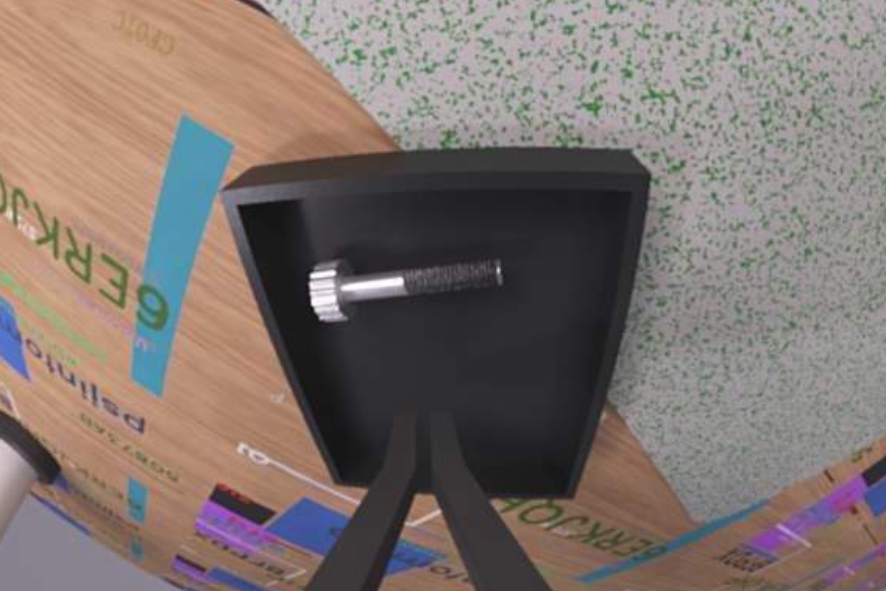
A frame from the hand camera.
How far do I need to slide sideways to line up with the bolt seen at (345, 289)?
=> left by 18 mm
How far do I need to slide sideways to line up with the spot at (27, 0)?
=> left by 121 mm
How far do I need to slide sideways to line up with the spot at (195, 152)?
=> left by 59 mm
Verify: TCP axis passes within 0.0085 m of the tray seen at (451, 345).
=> no
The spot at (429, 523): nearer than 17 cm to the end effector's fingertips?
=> yes
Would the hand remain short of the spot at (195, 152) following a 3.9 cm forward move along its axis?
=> no
